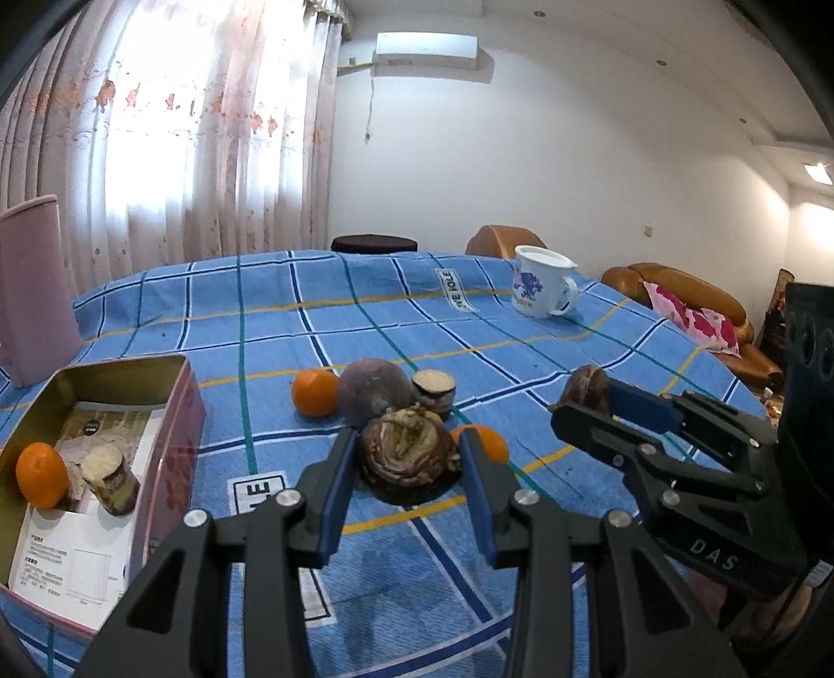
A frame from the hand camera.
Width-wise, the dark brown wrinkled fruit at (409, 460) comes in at 0.035 m.
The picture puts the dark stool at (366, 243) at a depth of 2.022 m.
